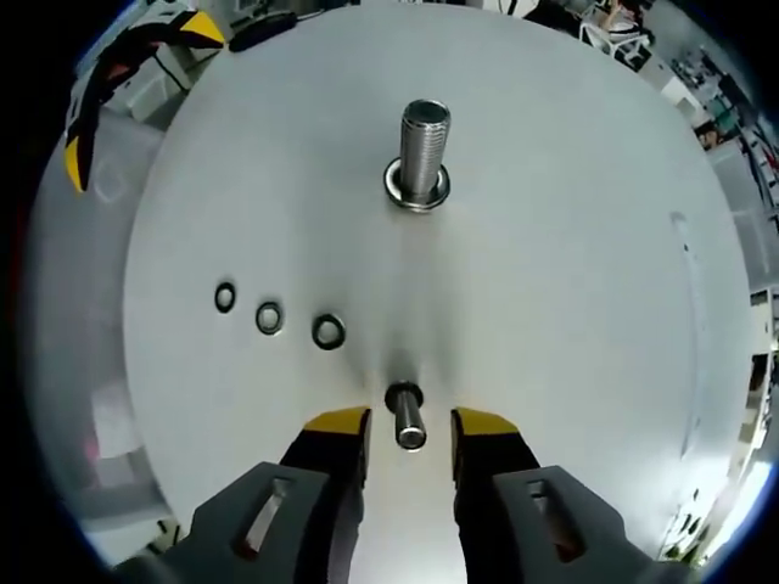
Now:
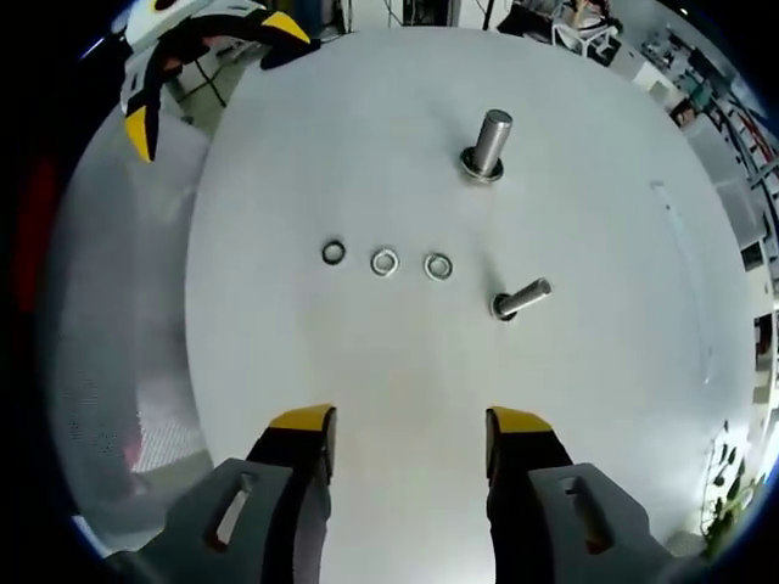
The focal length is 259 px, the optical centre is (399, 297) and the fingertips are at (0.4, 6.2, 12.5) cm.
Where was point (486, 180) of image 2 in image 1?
[421, 208]
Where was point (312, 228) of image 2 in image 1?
[212, 264]
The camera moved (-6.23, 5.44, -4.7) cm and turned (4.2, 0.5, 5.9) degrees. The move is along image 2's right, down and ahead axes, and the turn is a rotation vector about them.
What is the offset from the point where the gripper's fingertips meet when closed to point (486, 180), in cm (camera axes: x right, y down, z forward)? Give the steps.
Same point in image 1: (421, 208)
Lens distortion: too large to triangulate
Estimated depth: about 17.9 cm
Right of the camera: about 6.7 cm
Down from the camera: about -9.1 cm
From the fingertips = (right, down, depth) - fingertips = (6.7, -9.1, 17.9) - (0.4, 6.2, 12.5) = (6.3, -15.3, 5.4) cm
Between the fingers? no
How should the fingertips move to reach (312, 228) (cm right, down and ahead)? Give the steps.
Same point in image 1: (212, 264)
Lens distortion: too large to triangulate
Estimated depth: about 18.7 cm
Right of the camera: about -6.8 cm
Down from the camera: about -5.3 cm
From the fingertips = (right, down, depth) - fingertips = (-6.8, -5.3, 18.7) - (0.4, 6.2, 12.5) = (-7.2, -11.5, 6.2) cm
Between the fingers? no
